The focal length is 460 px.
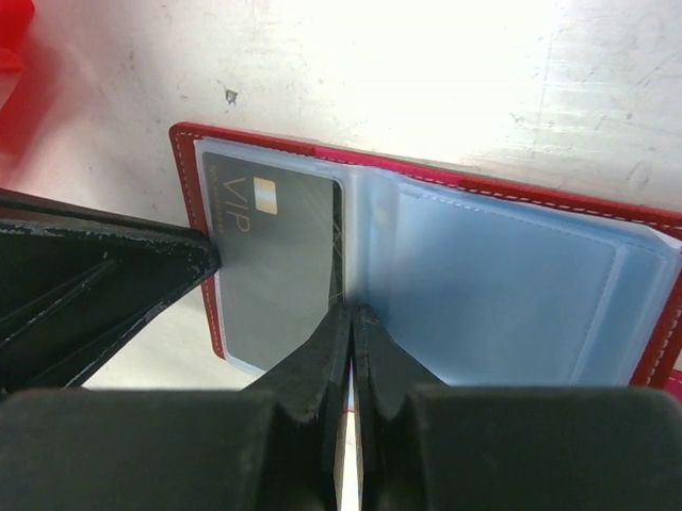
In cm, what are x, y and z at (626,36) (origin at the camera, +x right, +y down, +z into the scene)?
(5.5, -4.2, 8.6)

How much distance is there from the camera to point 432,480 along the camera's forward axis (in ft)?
0.097

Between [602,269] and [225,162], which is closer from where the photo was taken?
[602,269]

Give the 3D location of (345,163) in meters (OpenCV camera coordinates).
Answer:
(0.002, -0.026, 0.131)

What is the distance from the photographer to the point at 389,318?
5.66 inches

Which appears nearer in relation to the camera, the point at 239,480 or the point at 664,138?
the point at 239,480

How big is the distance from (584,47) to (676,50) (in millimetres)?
16

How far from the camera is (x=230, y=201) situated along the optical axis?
159mm

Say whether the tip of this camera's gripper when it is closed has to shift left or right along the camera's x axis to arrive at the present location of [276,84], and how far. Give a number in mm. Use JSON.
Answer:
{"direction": "left", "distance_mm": 21}

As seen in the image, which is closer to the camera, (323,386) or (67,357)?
(323,386)

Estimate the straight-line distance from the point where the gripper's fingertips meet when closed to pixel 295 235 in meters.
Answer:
0.030

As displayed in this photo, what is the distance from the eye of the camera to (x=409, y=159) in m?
0.122

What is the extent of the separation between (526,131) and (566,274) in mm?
35

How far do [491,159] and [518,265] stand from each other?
2.8cm

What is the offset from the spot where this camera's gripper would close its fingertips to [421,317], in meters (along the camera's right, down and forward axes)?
(0.021, 0.001, -0.012)

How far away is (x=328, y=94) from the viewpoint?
0.125 m

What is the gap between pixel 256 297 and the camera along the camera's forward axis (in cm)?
17.4

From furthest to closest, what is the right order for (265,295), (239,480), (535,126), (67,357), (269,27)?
(265,295) > (67,357) > (269,27) > (535,126) > (239,480)

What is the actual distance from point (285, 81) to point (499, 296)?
84mm

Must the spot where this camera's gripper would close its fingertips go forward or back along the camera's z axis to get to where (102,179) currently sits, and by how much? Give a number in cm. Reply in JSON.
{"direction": "forward", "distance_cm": 4.9}

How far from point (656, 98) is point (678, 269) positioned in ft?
0.123

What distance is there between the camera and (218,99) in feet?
0.477

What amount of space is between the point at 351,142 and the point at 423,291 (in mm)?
47

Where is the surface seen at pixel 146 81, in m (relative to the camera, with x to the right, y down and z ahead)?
(-0.065, -0.059, 0.158)

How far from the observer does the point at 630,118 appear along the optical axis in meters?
0.092

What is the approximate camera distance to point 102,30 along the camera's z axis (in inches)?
6.17

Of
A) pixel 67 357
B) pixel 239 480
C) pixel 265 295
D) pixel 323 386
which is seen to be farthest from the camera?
pixel 265 295
